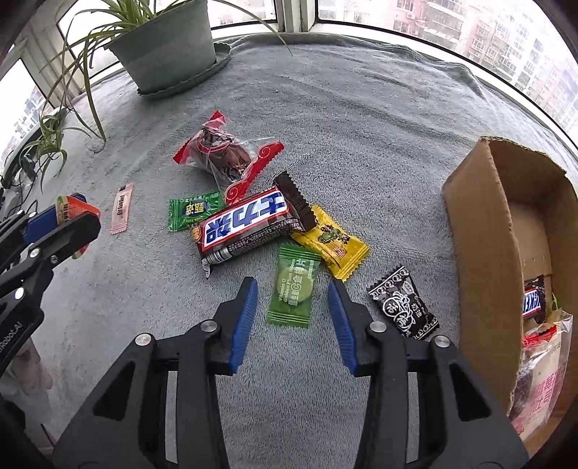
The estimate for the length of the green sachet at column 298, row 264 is 47 mm.
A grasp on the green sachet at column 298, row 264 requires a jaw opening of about 22 mm.
